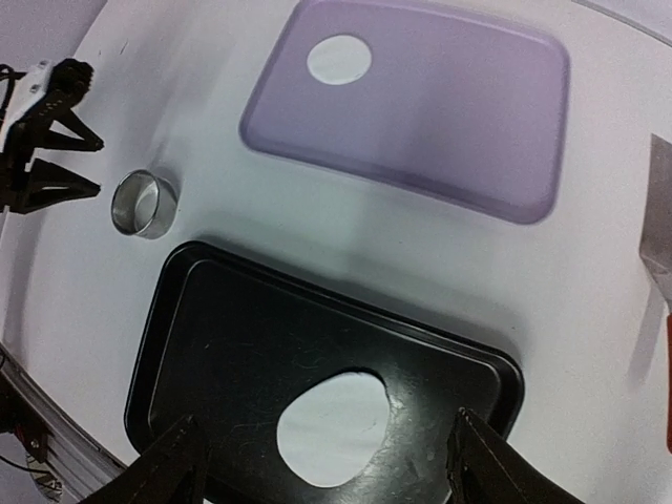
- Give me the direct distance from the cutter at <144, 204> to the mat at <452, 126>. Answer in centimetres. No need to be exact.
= 33
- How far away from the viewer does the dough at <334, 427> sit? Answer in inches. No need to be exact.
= 11
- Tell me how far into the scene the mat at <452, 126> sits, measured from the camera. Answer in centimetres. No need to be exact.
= 30
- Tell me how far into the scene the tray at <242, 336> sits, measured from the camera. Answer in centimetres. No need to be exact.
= 32
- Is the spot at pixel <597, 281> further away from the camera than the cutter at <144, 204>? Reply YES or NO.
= NO
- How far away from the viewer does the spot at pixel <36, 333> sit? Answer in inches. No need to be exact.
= 16
